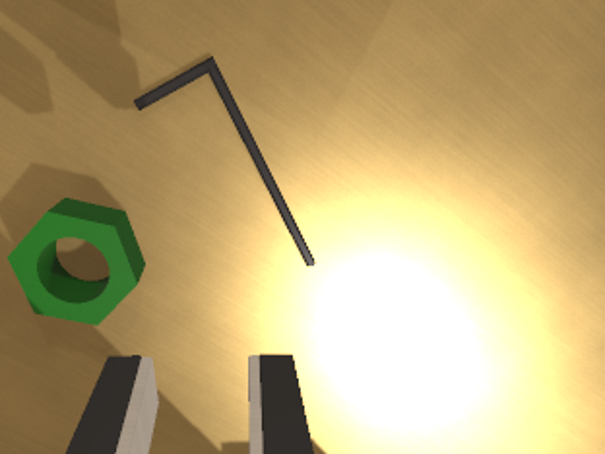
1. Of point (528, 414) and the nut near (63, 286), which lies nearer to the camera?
nut near (63, 286)
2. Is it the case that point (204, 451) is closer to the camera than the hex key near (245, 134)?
no
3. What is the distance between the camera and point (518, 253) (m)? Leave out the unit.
0.208
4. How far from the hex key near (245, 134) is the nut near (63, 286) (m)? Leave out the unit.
0.087
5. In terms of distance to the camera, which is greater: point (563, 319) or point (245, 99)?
point (563, 319)
